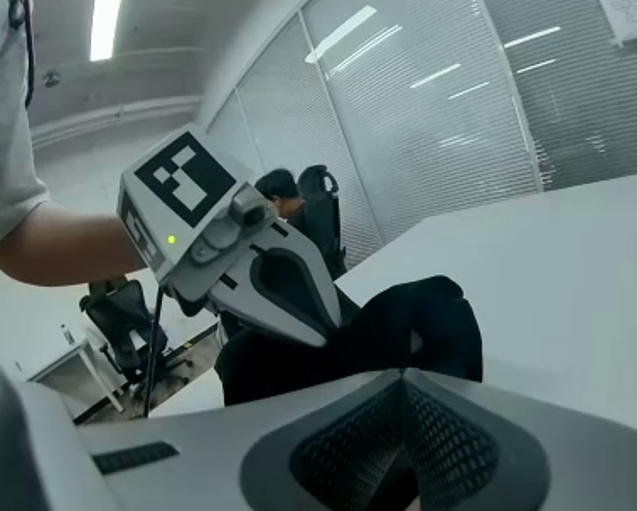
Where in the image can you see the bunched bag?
[428, 324]

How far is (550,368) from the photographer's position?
13.6cm

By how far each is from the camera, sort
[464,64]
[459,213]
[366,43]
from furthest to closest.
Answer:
[366,43]
[464,64]
[459,213]

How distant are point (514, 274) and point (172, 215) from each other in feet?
1.240

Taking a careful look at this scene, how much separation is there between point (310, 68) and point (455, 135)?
3.683ft

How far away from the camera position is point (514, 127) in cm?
84.8

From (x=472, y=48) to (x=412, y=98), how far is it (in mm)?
404

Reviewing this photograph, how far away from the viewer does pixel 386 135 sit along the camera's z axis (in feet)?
4.492

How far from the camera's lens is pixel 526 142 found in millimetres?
830

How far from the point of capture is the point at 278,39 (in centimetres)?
167.2

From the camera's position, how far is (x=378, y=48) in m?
1.183

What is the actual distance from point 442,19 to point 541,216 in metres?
1.183

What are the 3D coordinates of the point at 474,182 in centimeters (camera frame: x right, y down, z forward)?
(76.5, -37.9, 109.9)

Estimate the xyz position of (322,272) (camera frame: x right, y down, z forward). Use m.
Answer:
(0.003, 0.015, 0.231)

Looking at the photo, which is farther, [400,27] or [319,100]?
[319,100]

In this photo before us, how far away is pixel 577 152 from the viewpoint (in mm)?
673

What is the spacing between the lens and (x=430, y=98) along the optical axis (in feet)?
3.588

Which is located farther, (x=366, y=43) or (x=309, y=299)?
(x=366, y=43)
